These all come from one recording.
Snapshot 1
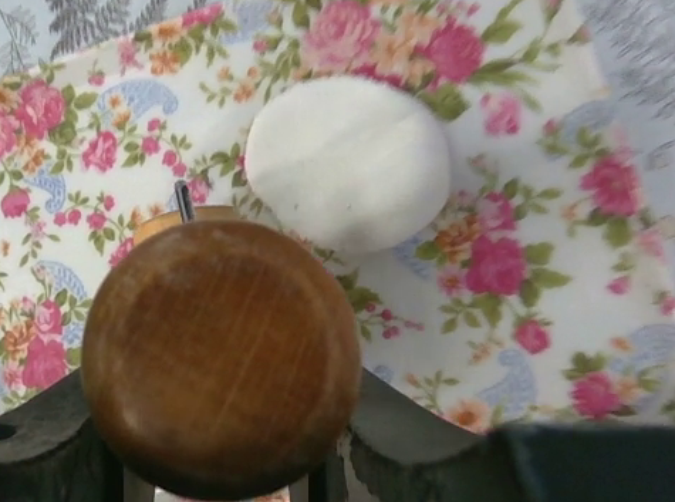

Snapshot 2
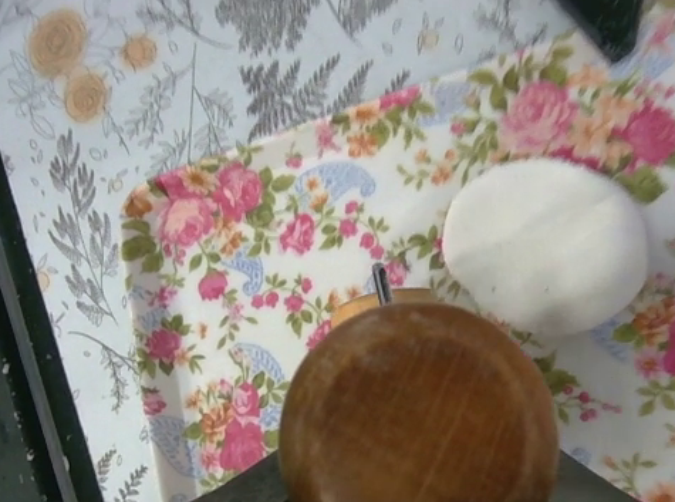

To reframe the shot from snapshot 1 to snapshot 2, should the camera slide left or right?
left
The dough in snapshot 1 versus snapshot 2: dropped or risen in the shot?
risen
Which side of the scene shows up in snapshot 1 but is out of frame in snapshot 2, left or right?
right
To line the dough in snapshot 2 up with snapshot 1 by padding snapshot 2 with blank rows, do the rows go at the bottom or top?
bottom
